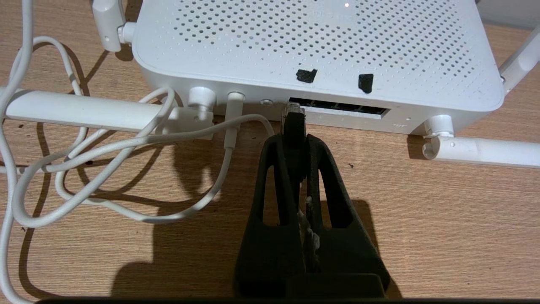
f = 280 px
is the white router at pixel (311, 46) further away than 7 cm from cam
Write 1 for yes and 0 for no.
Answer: 1
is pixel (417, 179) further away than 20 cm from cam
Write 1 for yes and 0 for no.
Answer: 0
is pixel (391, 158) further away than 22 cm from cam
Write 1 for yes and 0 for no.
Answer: 0
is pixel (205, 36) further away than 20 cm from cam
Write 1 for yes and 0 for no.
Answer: 0
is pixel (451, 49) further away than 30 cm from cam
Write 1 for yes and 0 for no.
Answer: 0
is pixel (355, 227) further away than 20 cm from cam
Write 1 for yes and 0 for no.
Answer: 0
